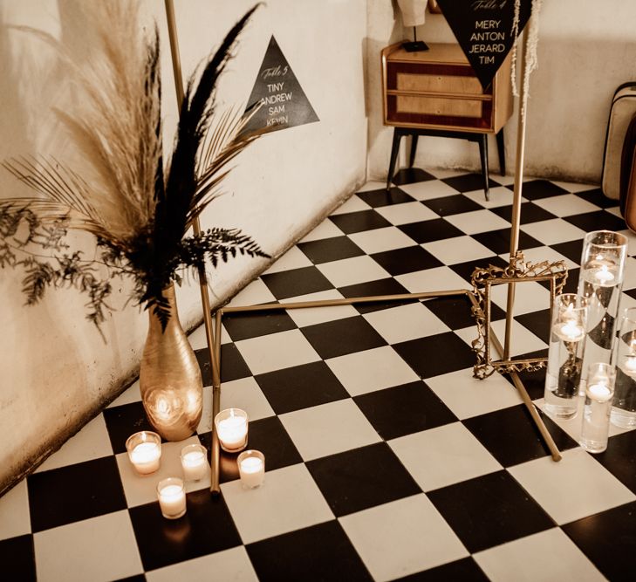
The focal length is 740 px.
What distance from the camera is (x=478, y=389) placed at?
2.62 m

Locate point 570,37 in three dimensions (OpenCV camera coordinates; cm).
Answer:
(141, -142, 412)

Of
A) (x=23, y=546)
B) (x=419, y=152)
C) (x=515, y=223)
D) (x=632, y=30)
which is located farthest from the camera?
(x=419, y=152)

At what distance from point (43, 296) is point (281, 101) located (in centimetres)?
158

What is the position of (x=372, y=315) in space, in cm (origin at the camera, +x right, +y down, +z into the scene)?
(23, 10, 310)

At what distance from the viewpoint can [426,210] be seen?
4.07 meters

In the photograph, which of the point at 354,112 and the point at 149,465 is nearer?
the point at 149,465

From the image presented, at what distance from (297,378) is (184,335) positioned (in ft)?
1.77

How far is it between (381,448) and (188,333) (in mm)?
1080

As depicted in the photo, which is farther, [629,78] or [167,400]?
[629,78]

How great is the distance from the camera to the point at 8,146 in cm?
206

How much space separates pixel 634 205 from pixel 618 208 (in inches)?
17.3

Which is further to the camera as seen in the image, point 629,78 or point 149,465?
point 629,78

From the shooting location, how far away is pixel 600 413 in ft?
7.35

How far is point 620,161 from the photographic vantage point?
3959 millimetres

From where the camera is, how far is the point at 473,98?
3.94 m

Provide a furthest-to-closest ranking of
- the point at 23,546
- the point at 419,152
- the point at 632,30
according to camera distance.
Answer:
the point at 419,152
the point at 632,30
the point at 23,546

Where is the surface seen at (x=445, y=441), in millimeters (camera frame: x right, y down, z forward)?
(411, 484, 2375)

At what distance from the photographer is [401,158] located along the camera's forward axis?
4672 millimetres

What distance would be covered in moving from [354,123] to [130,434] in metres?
2.41

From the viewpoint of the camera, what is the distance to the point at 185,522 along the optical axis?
6.91 ft

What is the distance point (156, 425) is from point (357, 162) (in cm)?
243

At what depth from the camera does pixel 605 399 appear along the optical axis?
7.18 feet
